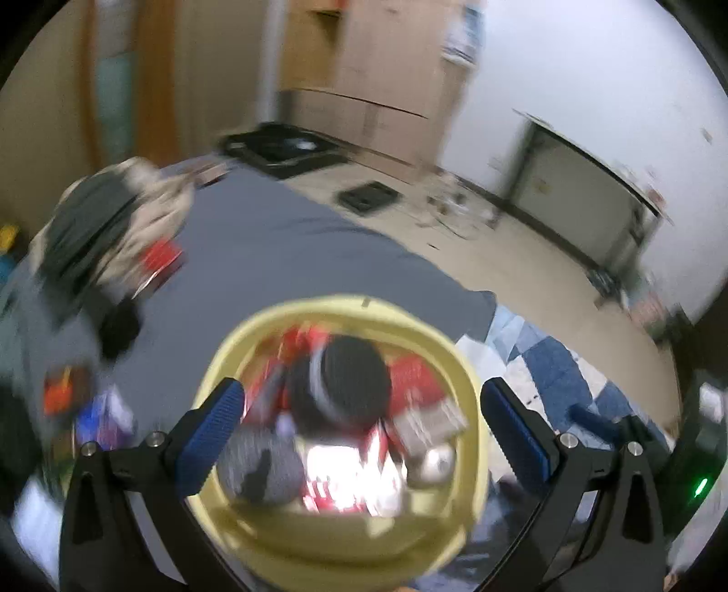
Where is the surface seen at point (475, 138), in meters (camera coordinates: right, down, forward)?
(0.807, -1.098, 1.588)

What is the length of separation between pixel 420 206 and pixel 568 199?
41.75 inches

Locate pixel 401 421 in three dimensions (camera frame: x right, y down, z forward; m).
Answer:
(0.036, 0.104, 0.218)

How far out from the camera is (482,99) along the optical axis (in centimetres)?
138.5

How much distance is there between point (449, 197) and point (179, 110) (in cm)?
175.9

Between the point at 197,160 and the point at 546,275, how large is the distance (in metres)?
1.643

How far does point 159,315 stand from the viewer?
0.279 m

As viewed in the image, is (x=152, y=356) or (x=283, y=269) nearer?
(x=152, y=356)

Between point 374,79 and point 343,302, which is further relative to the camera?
point 374,79

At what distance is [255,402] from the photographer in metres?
0.227

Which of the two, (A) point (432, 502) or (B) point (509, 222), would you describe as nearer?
(A) point (432, 502)

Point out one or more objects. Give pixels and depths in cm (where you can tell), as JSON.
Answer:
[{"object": "white band", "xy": [319, 387]}, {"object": "grey sheet", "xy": [282, 254], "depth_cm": 37.2}, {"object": "yellow basin", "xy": [328, 304], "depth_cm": 29.9}]

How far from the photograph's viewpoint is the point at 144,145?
1.064m

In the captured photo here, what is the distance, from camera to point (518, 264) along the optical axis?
1.309 m

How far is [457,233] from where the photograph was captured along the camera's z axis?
137.9 centimetres

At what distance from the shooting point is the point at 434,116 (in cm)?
138.8

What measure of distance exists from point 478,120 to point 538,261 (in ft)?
3.349

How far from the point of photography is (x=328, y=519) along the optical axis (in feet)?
0.599
